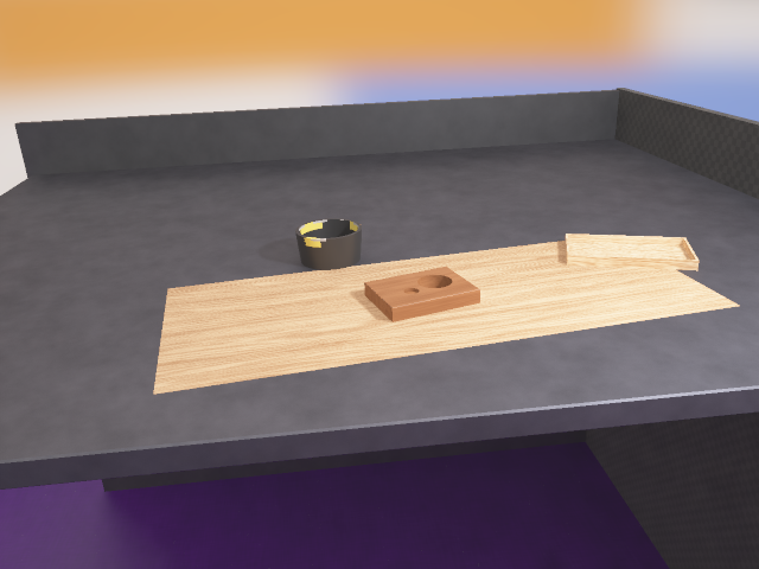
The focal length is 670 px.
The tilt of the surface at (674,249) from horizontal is 2 deg.
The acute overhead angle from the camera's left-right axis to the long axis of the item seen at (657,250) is 13 deg.
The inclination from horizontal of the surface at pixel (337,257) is 84 deg.
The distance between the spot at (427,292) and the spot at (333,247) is 176 millimeters.
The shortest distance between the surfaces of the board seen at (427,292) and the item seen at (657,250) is 168 millimeters.
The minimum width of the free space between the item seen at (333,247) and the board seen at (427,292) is 100 millimeters.
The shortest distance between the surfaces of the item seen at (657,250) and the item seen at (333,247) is 285 millimeters.
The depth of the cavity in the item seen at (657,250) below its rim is 11 millimeters.
